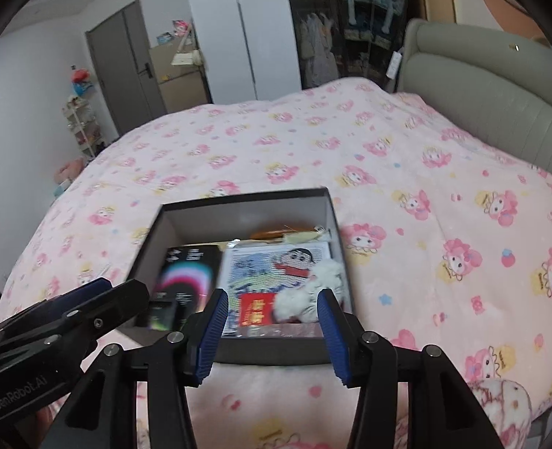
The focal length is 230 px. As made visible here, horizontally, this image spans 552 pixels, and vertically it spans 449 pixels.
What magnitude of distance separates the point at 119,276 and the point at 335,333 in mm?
475

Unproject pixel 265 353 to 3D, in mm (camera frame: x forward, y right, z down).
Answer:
(219, -11, 140)

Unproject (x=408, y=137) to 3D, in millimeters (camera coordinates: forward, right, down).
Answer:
(533, 378, -251)

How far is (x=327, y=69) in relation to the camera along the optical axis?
153.4 centimetres

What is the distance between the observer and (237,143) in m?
0.735

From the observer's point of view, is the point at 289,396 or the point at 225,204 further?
the point at 225,204

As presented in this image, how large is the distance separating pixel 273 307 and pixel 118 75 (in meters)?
3.006

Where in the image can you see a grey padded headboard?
[495, 106]

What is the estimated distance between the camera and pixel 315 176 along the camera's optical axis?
536 mm

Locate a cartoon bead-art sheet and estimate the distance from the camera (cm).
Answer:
[271,268], 33.3 cm

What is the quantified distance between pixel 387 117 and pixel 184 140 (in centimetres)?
78.0

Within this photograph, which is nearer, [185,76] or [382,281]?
[382,281]

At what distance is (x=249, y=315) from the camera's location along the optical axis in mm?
284

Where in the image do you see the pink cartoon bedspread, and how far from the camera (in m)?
[421, 241], 0.346 m

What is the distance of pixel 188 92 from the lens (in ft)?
5.596

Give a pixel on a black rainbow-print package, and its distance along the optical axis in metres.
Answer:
(187,274), 0.339 metres

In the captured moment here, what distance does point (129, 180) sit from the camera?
0.670m

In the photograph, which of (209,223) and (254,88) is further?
(254,88)

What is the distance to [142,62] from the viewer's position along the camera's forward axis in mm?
1689

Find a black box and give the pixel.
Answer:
(275, 351)

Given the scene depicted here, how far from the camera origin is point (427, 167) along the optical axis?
43.6 cm

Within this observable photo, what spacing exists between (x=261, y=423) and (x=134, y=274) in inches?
10.47

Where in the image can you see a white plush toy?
(312, 292)
